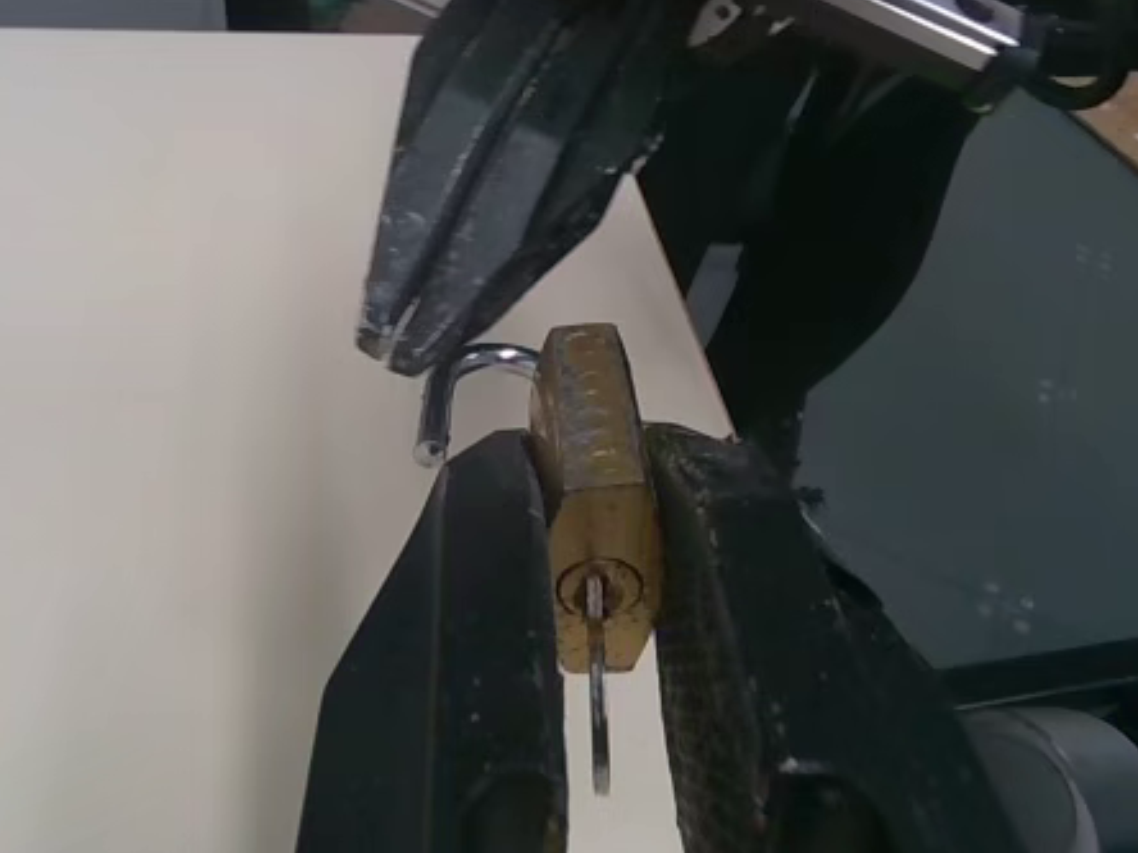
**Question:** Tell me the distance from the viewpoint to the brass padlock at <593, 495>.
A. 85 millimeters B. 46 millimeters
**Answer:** A.

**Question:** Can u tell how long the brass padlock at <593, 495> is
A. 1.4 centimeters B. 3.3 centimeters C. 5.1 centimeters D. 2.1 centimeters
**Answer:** B.

